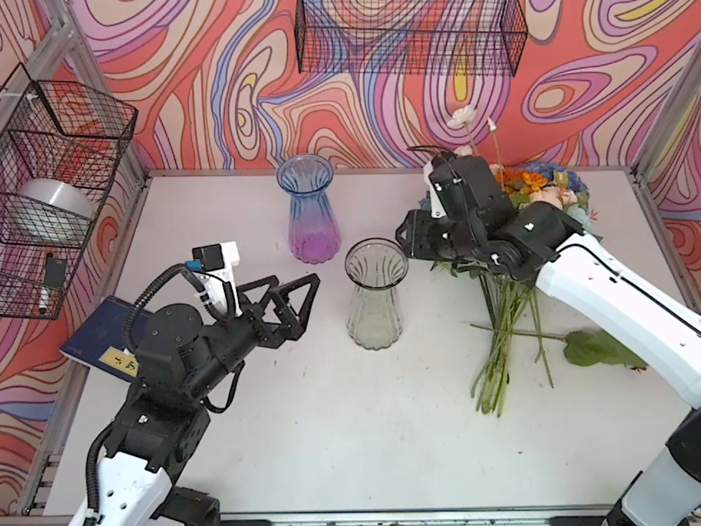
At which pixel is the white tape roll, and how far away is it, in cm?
(55, 211), 71.3 cm
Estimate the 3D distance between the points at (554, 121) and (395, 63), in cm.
38.6
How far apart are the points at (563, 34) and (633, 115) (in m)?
0.292
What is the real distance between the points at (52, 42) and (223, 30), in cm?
29.3
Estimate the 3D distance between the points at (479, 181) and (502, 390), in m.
0.465
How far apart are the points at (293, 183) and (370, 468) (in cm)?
49.8
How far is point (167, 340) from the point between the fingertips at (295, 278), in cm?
21.8
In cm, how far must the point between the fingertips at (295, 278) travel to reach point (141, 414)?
25.1
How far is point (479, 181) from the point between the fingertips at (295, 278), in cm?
28.7
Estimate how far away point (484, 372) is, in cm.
90.3
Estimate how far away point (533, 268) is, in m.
0.539
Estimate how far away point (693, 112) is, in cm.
110.5
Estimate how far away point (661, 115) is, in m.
1.178
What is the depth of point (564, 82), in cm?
112.1
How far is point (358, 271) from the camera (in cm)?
84.2
